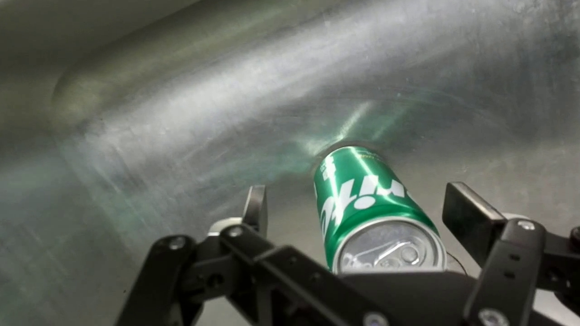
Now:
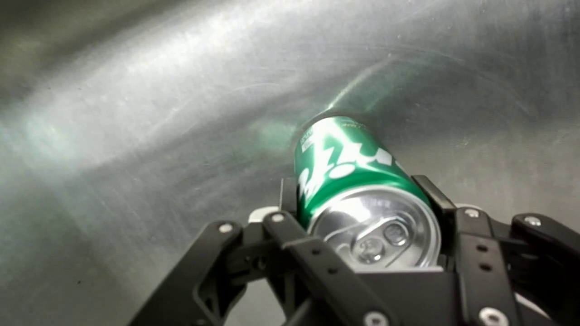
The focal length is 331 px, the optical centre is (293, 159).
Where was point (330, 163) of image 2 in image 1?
[352, 194]
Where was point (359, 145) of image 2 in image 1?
[375, 177]
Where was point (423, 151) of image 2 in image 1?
[427, 176]
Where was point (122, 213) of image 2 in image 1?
[157, 229]
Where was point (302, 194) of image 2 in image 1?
[328, 218]
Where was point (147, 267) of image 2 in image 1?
hidden
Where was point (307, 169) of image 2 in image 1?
[332, 197]
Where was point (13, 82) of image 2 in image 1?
[72, 115]
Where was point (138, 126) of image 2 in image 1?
[176, 152]
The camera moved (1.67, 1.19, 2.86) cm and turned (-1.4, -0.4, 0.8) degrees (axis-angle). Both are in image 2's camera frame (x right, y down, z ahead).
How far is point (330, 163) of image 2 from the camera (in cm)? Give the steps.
Same point in image 1: (352, 194)
Lens distortion: small
Without the rotation = (352, 194) rotated by (1.4, 0.4, -0.8) degrees = (355, 185)
Parallax in x = 355 − 330 = 25 px
Pixels from centre = 355 − 293 = 62 px
Depth = (focal length × move right − pixels from centre × move ahead) / parallax = (331 × 1.67 − 62 × 2.86) / 25 = (552.77 − 177.32) / 25 = 375.45 / 25 = 15.0 cm
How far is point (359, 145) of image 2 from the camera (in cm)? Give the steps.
Same point in image 1: (375, 177)
Lens distortion: small
Without the rotation = (375, 177) rotated by (1.4, 0.4, -0.8) degrees = (378, 168)
Parallax in y = 168 − 145 = 23 px
Pixels from centre = 168 − 159 = 9 px
Depth = (focal length × move down − pixels from centre × move ahead) / parallax = (331 × 1.19 − 9 × 2.86) / 23 = (393.89 − 25.74) / 23 = 368.15 / 23 = 16.0 cm
